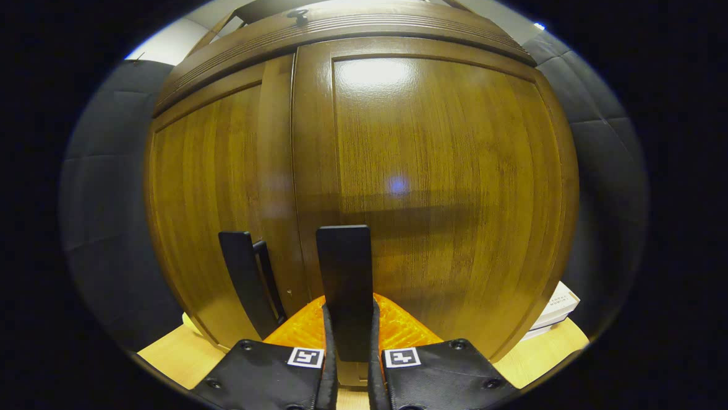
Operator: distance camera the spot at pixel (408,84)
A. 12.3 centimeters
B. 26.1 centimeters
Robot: A.
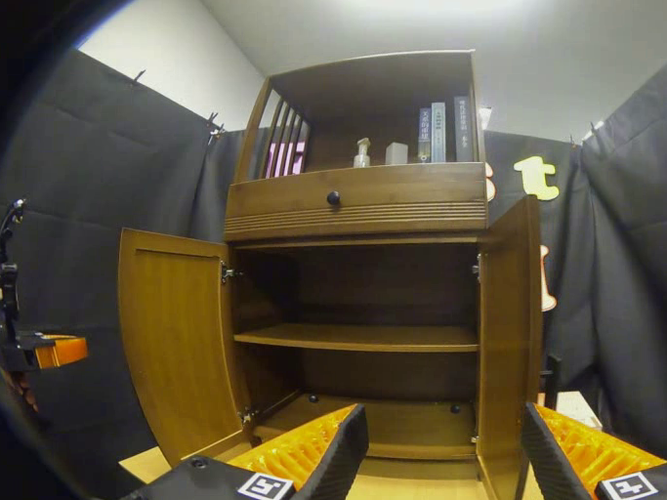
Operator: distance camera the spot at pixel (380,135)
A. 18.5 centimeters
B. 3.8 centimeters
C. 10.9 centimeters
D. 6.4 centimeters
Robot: A.
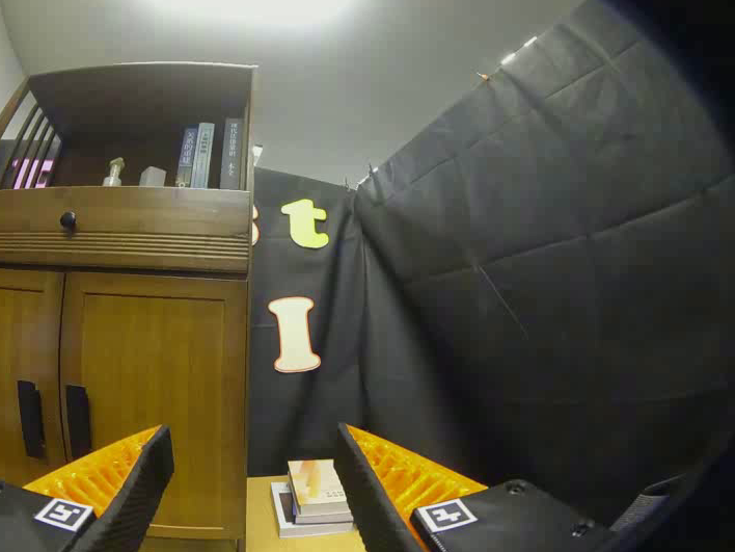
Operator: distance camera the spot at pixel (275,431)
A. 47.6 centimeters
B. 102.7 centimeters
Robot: B.
